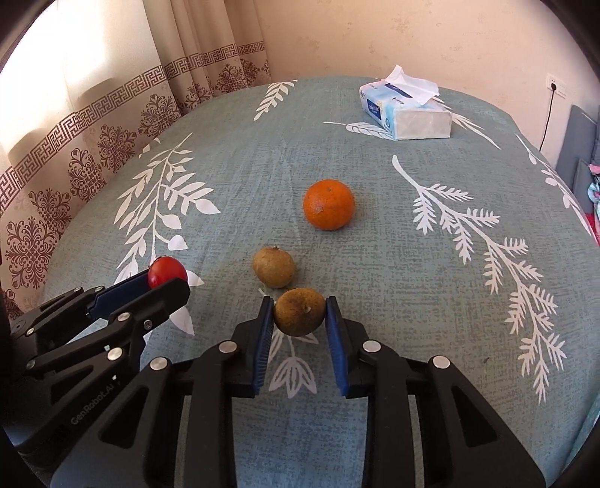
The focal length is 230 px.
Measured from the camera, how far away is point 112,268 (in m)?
0.20

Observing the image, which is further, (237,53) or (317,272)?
(237,53)

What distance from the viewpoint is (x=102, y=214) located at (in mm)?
258

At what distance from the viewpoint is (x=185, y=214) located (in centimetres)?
22.8

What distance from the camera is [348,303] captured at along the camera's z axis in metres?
0.14

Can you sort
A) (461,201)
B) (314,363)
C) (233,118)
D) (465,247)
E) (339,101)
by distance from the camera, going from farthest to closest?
(233,118)
(339,101)
(461,201)
(465,247)
(314,363)

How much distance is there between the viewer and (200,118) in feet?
1.36

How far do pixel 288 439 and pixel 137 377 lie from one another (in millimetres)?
88

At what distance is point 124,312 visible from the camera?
89 millimetres

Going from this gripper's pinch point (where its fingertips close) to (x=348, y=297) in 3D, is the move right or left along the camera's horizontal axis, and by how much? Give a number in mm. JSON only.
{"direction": "right", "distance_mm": 32}

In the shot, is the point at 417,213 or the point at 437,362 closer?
the point at 437,362

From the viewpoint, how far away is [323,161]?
0.24m

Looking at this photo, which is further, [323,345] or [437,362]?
[323,345]

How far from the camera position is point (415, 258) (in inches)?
5.94

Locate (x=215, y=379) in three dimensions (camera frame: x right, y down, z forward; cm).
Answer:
(-2.6, 4.2, 6.1)

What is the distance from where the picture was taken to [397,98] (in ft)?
0.75

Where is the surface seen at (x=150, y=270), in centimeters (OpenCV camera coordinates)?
(-9.3, 1.5, 12.6)

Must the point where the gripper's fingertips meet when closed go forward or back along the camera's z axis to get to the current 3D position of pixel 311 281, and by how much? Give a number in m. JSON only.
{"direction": "forward", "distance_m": 0.027}

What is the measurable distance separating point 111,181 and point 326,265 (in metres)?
0.43

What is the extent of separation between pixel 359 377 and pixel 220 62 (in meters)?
0.87

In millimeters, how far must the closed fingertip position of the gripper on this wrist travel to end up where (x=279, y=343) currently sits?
26

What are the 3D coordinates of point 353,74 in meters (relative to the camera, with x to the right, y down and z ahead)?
(0.254, -0.775, 0.811)

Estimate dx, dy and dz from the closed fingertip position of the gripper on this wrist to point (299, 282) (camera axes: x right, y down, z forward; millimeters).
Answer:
(1, -12, 28)

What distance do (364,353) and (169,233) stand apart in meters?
0.21

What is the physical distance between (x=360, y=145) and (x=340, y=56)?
0.90 m

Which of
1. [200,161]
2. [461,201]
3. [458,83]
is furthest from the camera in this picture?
[458,83]

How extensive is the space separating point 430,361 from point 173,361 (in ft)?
0.51
